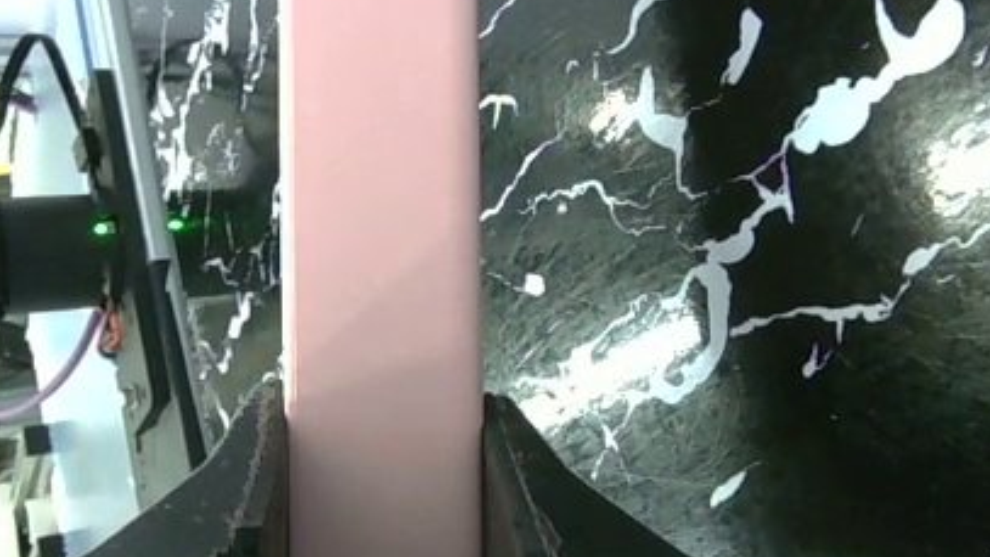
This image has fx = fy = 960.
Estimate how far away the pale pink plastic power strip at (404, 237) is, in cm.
12.5
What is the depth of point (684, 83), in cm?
15.4
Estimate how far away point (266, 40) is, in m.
0.319
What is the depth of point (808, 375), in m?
0.137
